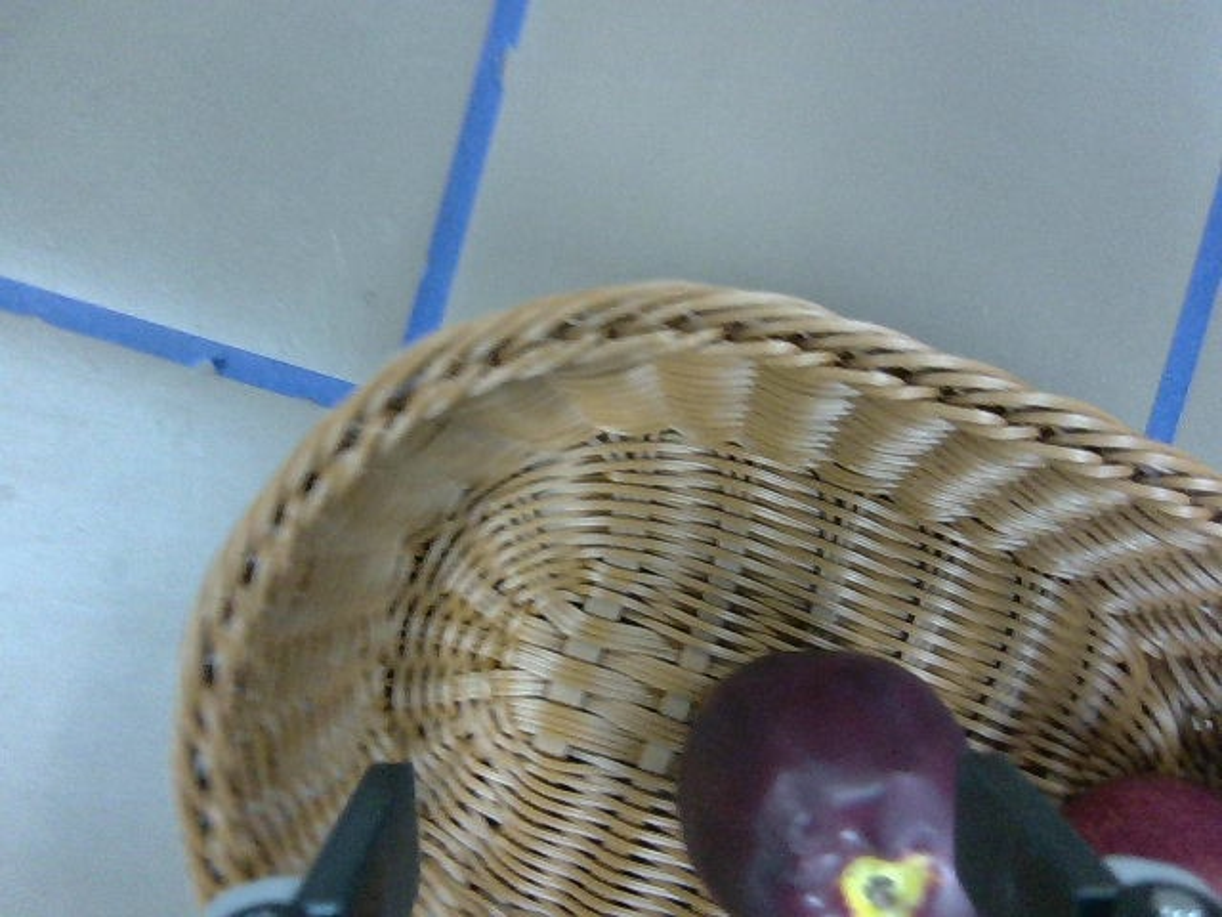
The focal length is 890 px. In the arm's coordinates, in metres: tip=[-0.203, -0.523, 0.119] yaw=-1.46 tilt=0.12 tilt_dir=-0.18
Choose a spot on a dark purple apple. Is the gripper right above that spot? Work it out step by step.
Dark purple apple: pixel (1152, 816)
Where the gripper would land: (642, 645)
Offset right in the image ≈ 0.136 m
Offset up in the image ≈ -0.044 m
Image right, in the arm's axes = (cos(yaw), sin(yaw)) = (cos(-1.46), sin(-1.46)) = (0.111, -0.994)
Image up, in the arm's axes = (-sin(yaw), cos(yaw)) = (0.994, 0.111)
Move = offset right × image right + offset up × image up = 0.136 × (0.111, -0.994) + (-0.044) × (0.994, 0.111) = (-0.029, -0.140) m
New position = tip + move = (-0.203, -0.523) + (-0.029, -0.140) = (-0.232, -0.663) m
Length of the move = √((-0.029)² + (-0.140)²) = 0.143 m
Lined up (within 0.02 m)? 0.143 ≥ 0.02, so no
